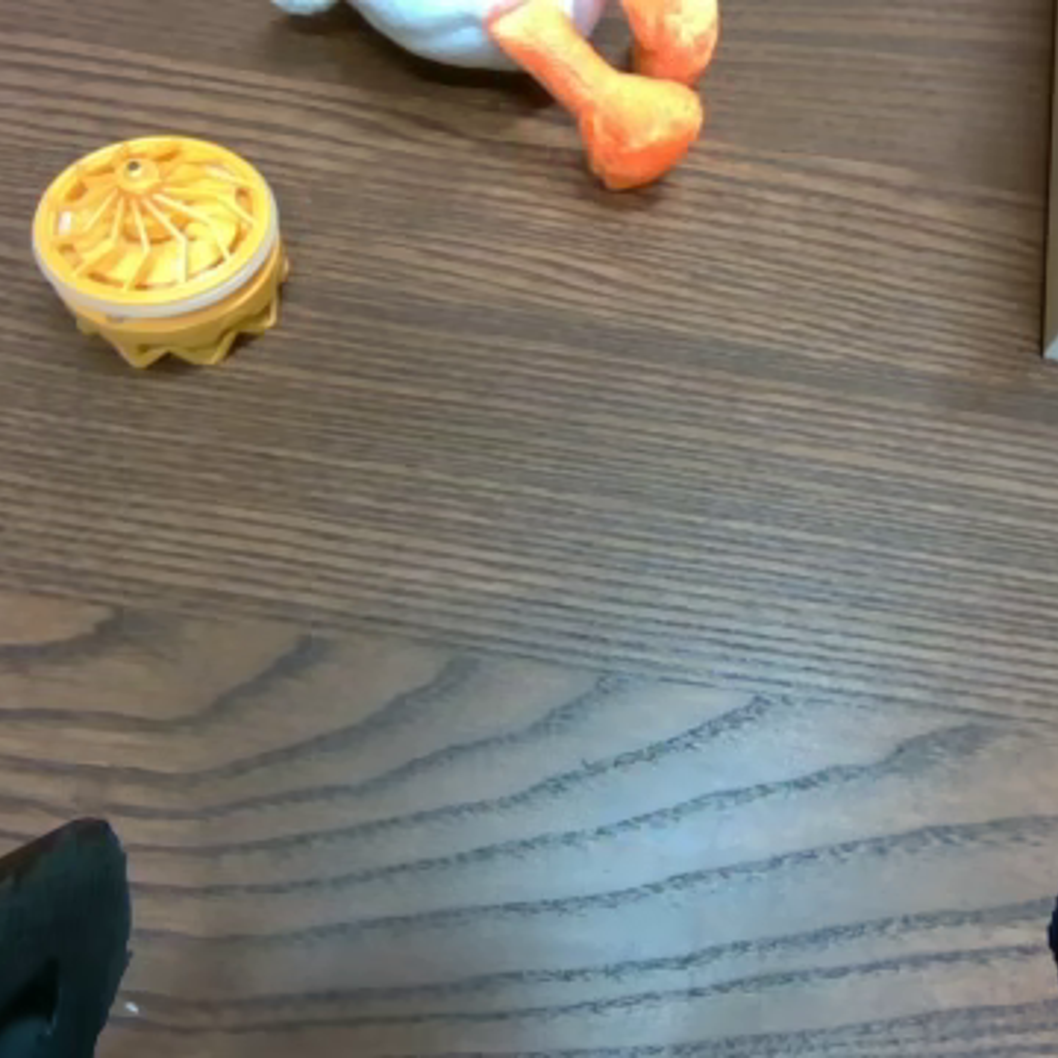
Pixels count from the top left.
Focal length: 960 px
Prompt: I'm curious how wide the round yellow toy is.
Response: 5.0 centimeters

